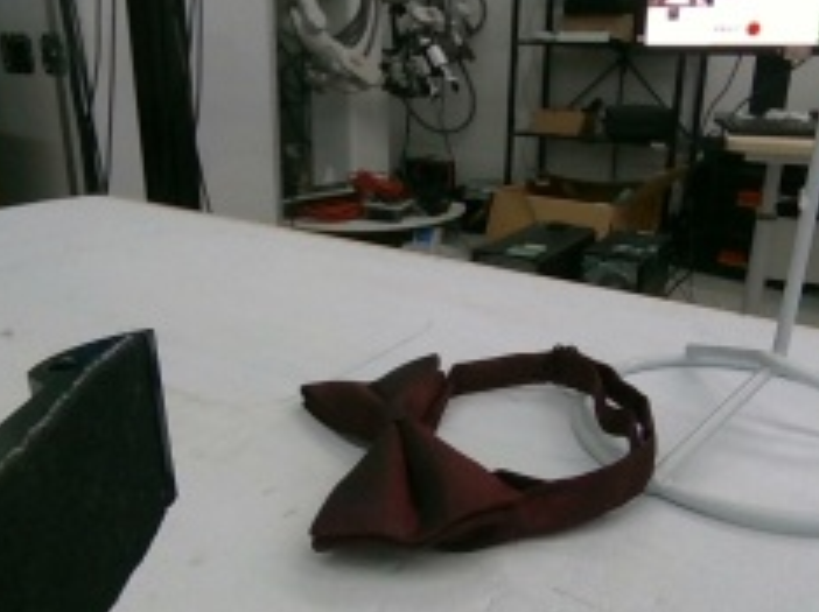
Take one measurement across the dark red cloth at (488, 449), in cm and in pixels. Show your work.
Physical size: about 9.3 cm
Opposite edges: (362, 459), (652, 437)
Size in the image = sqrt((652 - 362)^2 + (459 - 437)^2) = 291 px
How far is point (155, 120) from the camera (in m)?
1.42
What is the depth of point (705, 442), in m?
0.28
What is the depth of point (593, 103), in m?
3.16
